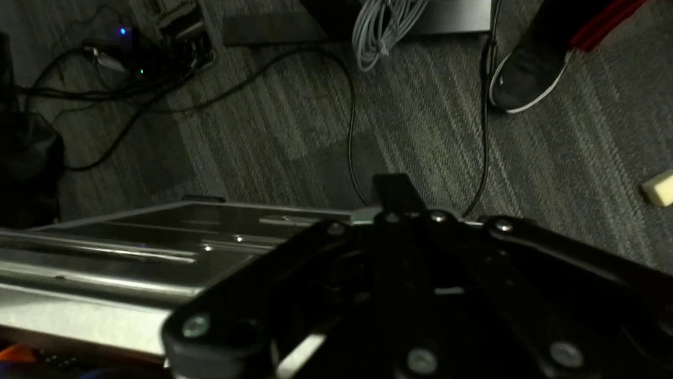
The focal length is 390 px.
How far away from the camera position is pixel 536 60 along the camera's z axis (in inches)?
36.56

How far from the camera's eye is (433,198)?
98.1 cm

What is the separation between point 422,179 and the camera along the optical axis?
3.242 ft
